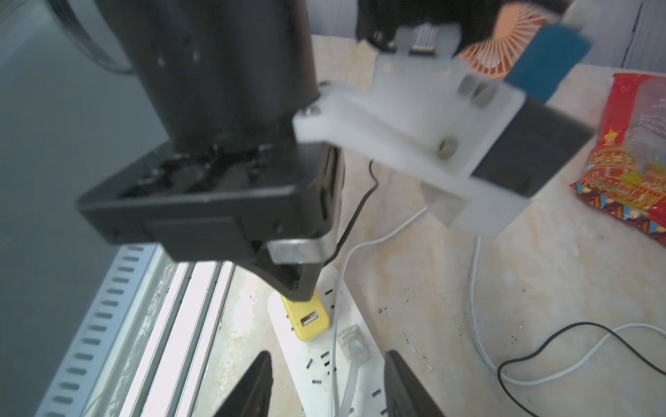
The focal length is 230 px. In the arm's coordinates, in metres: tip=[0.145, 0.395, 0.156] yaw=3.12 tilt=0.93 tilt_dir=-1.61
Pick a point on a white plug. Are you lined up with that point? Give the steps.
White plug: at (355, 341)
Going straight down, the gripper lands at: (327, 347)
Gap right in the picture ≈ 0.027 m
Gap up in the picture ≈ 0.006 m
Picture right, in the arm's axes = (cos(yaw), sin(yaw)) = (cos(3.12), sin(3.12)) = (-1.000, 0.022)
Picture up, in the arm's axes = (-sin(yaw), cos(yaw)) = (-0.022, -1.000)
Move = gap right · picture right + gap up · picture up = 0.027 · (-1.000, 0.022) + 0.006 · (-0.022, -1.000) = (-0.027, -0.005) m
Target = tip + move = (0.145, 0.395) + (-0.027, -0.005) = (0.118, 0.390) m
Distance to move = √((-0.027)² + (-0.005)²) = 0.027 m
Lined up (within 0.02 m)? 0.027 ≥ 0.02, so no
